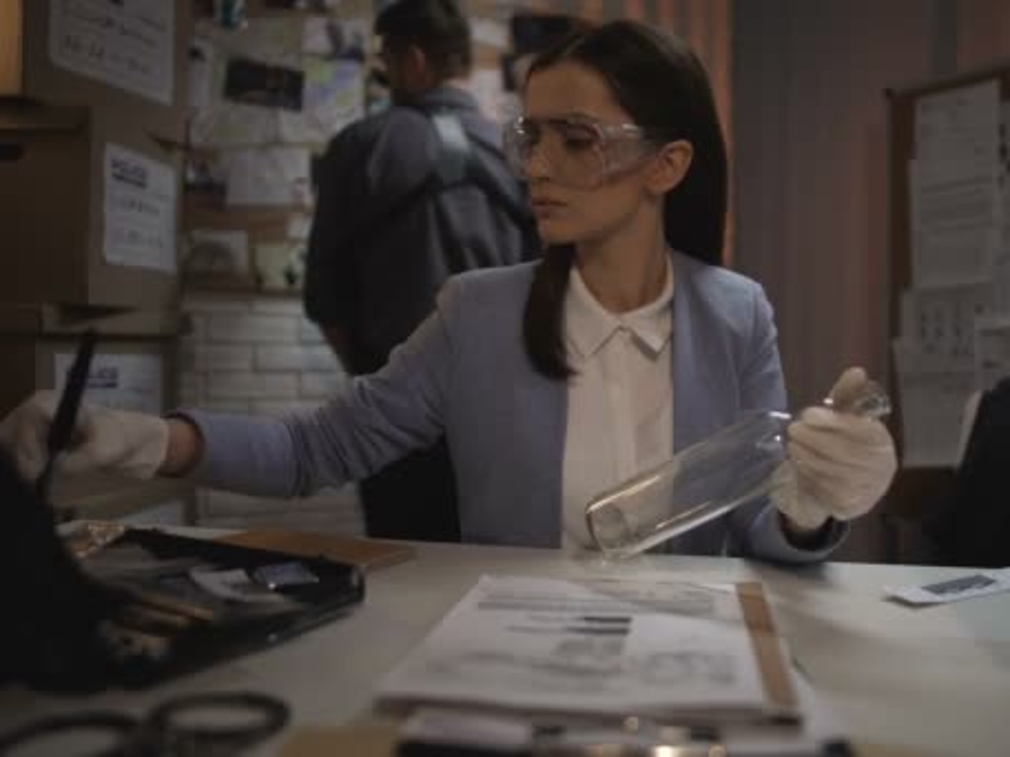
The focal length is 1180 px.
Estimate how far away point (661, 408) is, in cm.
117.8
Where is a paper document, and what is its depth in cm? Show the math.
Position in the image: (592, 651)
Edges: (384, 682), (778, 651)
Apparent span = sqrt((778 - 384)**2 + (682 - 651)**2) = 395 px
Real span ~ 22.6 cm
Depth = focal length * real span / apparent span = 1180 * 22.6 / 395 = 67.5 cm
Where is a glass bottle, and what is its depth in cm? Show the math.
Position in the image: (705, 479)
Edges: (594, 536), (882, 390)
Apparent span = sqrt((882 - 594)**2 + (536 - 390)**2) = 323 px
Real span ~ 28.6 cm
Depth = focal length * real span / apparent span = 1180 * 28.6 / 323 = 104.5 cm
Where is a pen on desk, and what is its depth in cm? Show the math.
Position in the image: (67, 412)
Edges: (40, 499), (91, 330)
Apparent span = sqrt((91 - 40)**2 + (499 - 330)**2) = 177 px
Real span ~ 12.1 cm
Depth = focal length * real span / apparent span = 1180 * 12.1 / 177 = 80.7 cm
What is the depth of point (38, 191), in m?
1.496
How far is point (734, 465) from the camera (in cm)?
107.6
